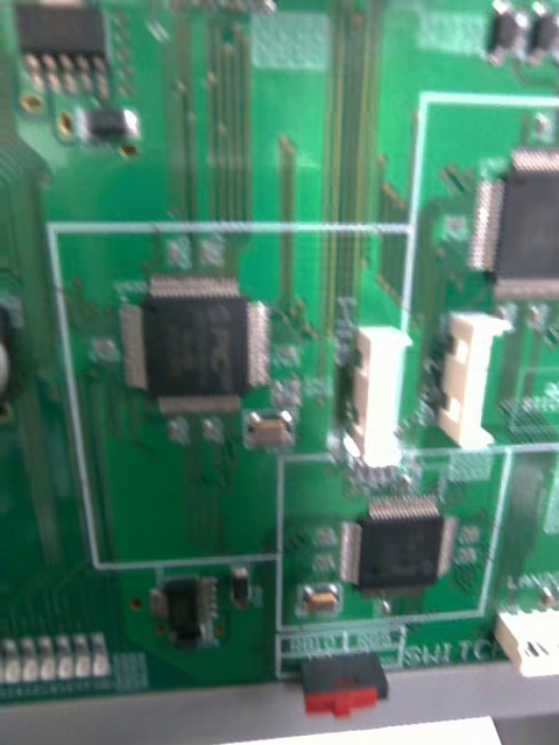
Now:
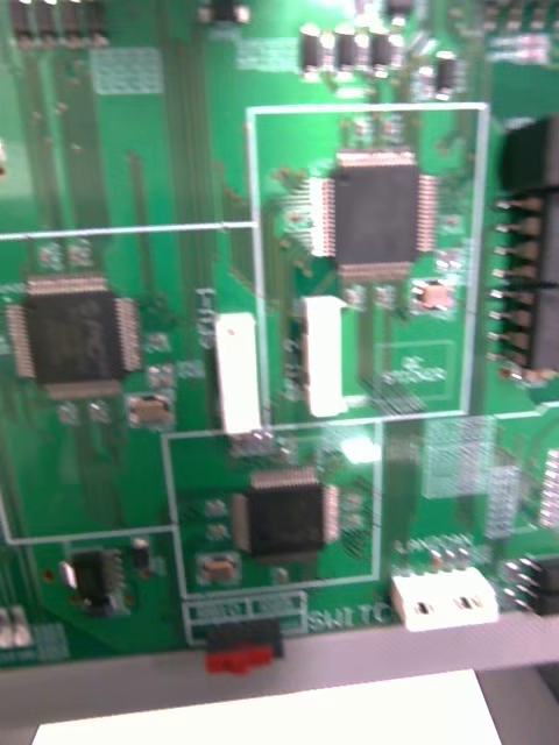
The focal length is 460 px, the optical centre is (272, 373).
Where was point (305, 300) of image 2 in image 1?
[454, 317]
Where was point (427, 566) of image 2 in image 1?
[537, 603]
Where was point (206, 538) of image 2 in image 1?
[311, 568]
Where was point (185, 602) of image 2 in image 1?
[279, 634]
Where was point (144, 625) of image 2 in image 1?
[232, 657]
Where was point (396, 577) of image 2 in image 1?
[503, 615]
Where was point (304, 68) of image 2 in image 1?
[491, 50]
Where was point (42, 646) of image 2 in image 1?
[120, 676]
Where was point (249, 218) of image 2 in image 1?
[406, 221]
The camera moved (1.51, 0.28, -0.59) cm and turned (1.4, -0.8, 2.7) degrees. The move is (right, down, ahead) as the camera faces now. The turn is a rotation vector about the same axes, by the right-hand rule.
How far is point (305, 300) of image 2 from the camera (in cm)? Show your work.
In image 1: (454, 317)
Lens distortion: small
With the camera's turn undone = (454, 317) rotated by (-1.4, 0.8, -2.7) degrees = (458, 319)
Disparity in x = 458 - 305 = 153 px
Pixels from centre = 458 - 272 = 186 px
Depth = (focal length * move right - pixels from centre * move ahead) / disparity = (460 * 1.51 - 186 * (-0.59)) / 153 = (694.6 - (-109.74)) / 153 = 804.34 / 153 = 5.3 cm
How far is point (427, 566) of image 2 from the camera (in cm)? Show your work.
In image 1: (537, 603)
Lens distortion: small
With the camera's turn undone = (537, 603) rotated by (-1.4, 0.8, -2.7) degrees = (560, 606)
Disparity in x = 560 - 427 = 133 px
Pixels from centre = 560 - 272 = 288 px
Depth = (focal length * move right - pixels from centre * move ahead) / disparity = (460 * 1.51 - 288 * (-0.59)) / 133 = (694.6 - (-169.92)) / 133 = 864.52 / 133 = 6.5 cm
